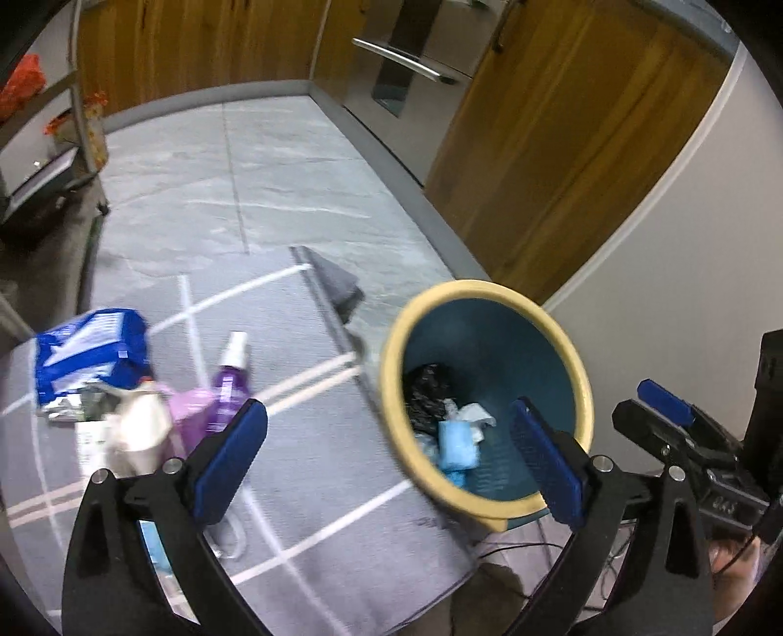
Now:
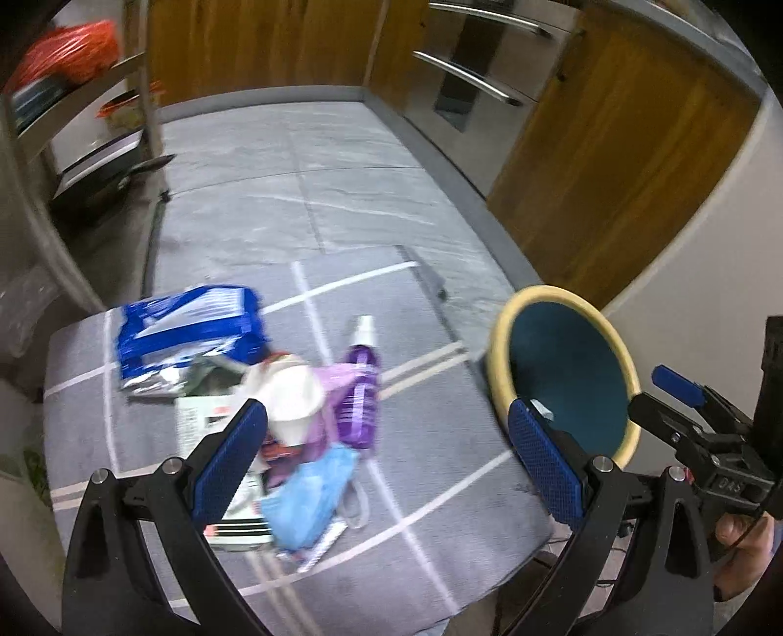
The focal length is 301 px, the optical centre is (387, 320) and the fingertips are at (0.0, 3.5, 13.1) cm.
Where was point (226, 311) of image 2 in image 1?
[108, 337]
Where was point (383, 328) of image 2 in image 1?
[263, 343]
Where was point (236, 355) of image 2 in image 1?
[115, 381]
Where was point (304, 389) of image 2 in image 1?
[151, 419]
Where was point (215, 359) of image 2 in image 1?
[100, 385]
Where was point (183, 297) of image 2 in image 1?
[80, 323]
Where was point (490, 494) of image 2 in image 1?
[386, 528]
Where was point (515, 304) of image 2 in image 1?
[419, 304]
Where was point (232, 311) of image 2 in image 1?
[112, 337]
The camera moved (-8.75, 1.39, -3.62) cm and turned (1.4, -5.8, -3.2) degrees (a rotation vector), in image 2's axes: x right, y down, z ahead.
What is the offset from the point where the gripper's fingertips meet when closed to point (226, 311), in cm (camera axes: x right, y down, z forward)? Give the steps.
In image 1: (108, 337)
Lens distortion: too large to triangulate
Depth by eye ≈ 24.0 cm
Right of the camera ≈ -14.3 cm
Down from the camera ≈ -0.8 cm
From the fingertips = (right, down, depth) − fingertips = (-14.3, -0.8, 24.0) − (0.0, 3.5, 13.1) = (-14.3, -4.3, 10.9) cm
If I closed now, would that point be between the fingertips? no
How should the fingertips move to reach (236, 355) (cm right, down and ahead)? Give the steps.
In image 1: (115, 381)
Lens distortion: too large to triangulate
Depth by eye ≈ 23.2 cm
Right of the camera ≈ -12.9 cm
Down from the camera ≈ 3.0 cm
From the fingertips = (right, down, depth) − fingertips = (-12.9, 3.0, 23.2) − (0.0, 3.5, 13.1) = (-12.9, -0.5, 10.1) cm
If I closed now, would that point be between the fingertips? no
